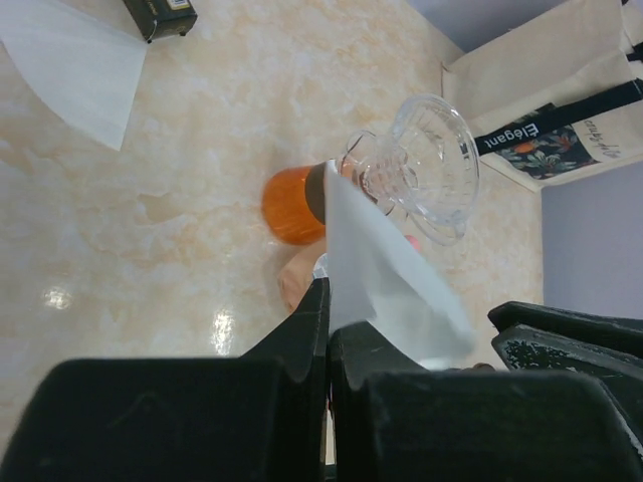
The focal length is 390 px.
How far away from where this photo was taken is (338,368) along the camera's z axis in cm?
7.4

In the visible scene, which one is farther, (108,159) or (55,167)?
(108,159)

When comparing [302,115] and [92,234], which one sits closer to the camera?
[92,234]

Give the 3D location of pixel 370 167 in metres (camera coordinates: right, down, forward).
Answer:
(0.038, -0.065, 0.341)

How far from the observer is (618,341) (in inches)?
6.15

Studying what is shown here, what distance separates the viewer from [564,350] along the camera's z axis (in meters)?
0.15

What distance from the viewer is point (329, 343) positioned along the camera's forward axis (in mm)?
89

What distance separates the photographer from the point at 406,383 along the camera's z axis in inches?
1.28

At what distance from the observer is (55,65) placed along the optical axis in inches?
13.04

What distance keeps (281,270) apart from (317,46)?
30.5cm

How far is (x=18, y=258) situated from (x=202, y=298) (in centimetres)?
15.1

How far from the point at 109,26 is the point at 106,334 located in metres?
0.28

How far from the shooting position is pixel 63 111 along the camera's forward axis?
331mm

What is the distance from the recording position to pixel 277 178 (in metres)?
0.43

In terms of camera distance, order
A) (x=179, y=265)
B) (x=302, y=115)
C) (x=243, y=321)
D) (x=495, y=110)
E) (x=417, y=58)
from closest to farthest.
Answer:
1. (x=179, y=265)
2. (x=243, y=321)
3. (x=302, y=115)
4. (x=495, y=110)
5. (x=417, y=58)

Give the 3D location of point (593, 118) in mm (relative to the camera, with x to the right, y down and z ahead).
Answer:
(396, -182, 576)

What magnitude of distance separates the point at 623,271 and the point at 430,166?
673mm

